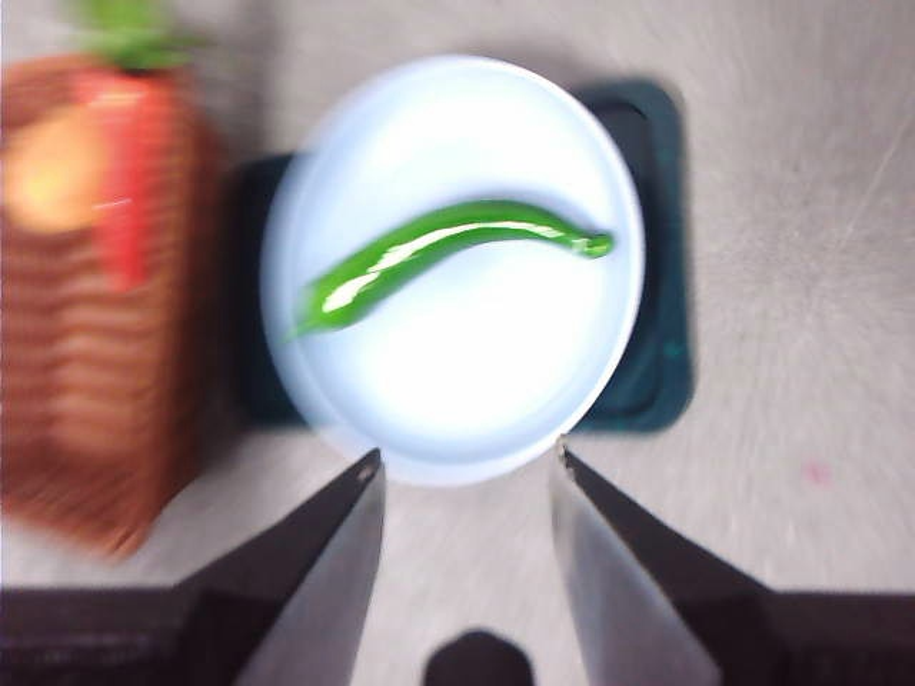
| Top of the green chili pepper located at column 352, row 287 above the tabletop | 4 cm. |
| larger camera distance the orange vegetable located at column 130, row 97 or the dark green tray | The orange vegetable. |
